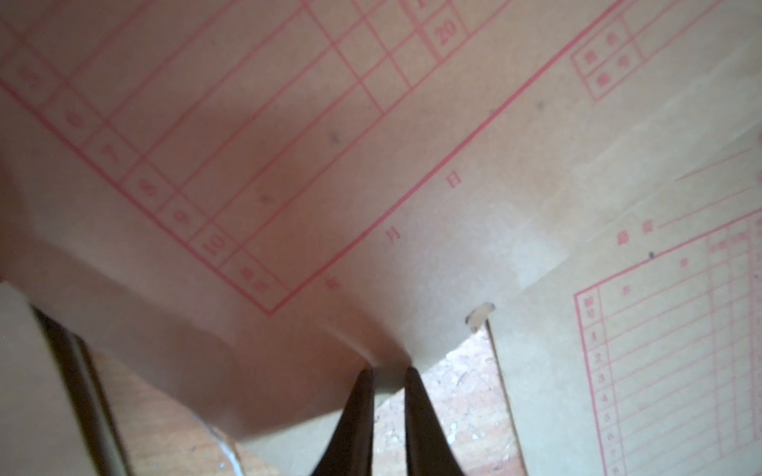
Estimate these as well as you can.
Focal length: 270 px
- How far left or right should I steer the arm to line up with the paper at (628,342)?
[A] right 98 mm
[B] left 98 mm
- A
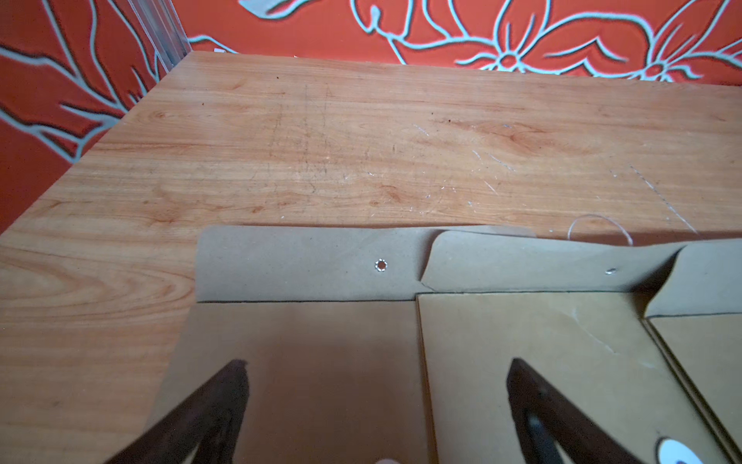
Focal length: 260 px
- How far left or right should I steer the arm to line up with the separate brown sheet at (336,406)?
[A] right 20 mm
[B] left 20 mm
- B
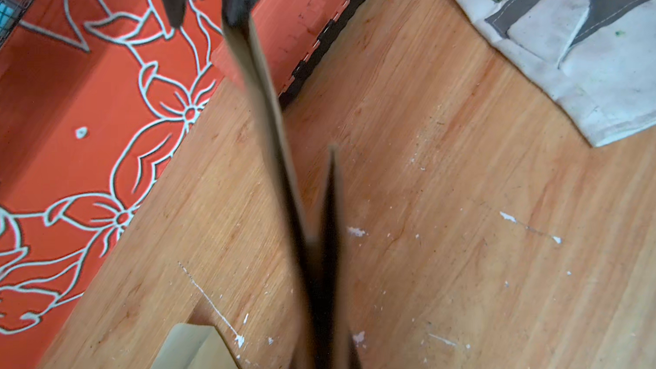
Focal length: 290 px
- How far left or right should I steer the arm to line up with the work glove at (615,23)?
[A] right 223 mm
[B] left 223 mm
- A
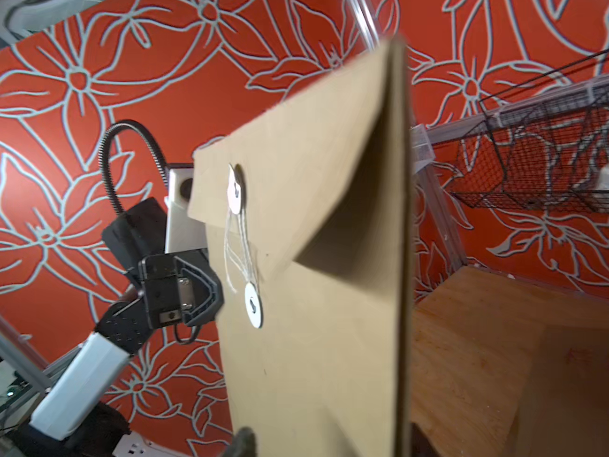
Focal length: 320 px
- How far left or right should I steer the arm to line up with the brown paper file bag at (316,369)?
- left 4 mm
